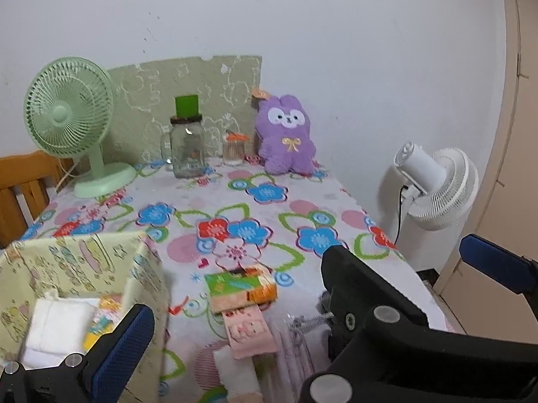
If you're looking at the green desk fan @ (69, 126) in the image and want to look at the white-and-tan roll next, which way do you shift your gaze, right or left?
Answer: Right
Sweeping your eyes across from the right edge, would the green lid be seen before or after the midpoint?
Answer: After
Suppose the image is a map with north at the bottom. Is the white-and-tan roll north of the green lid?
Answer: Yes
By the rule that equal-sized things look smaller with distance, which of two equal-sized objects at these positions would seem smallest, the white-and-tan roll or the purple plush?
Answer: The purple plush
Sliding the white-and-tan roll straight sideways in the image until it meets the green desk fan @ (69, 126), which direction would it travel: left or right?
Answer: Left
